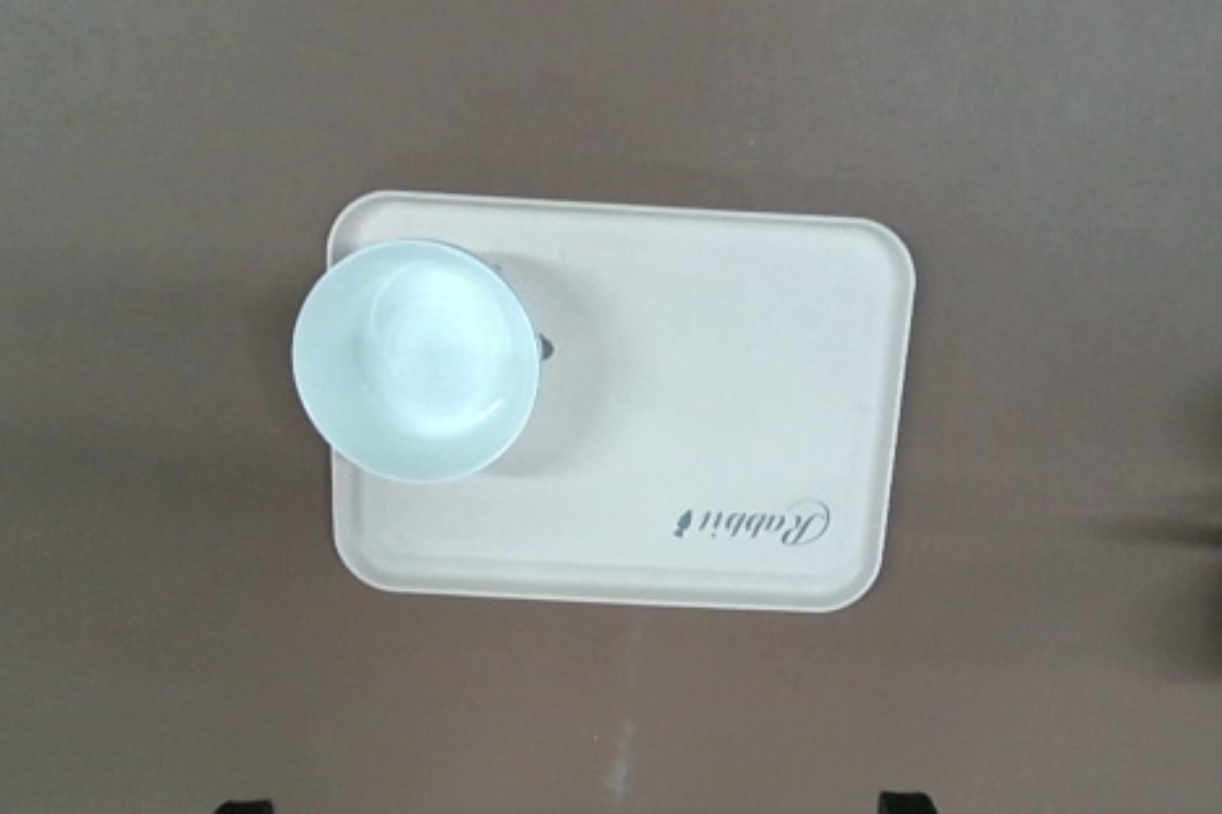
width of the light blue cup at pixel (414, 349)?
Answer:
I'd say 11.6cm.
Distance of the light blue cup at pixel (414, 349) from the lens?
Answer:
The depth is 52.7cm.
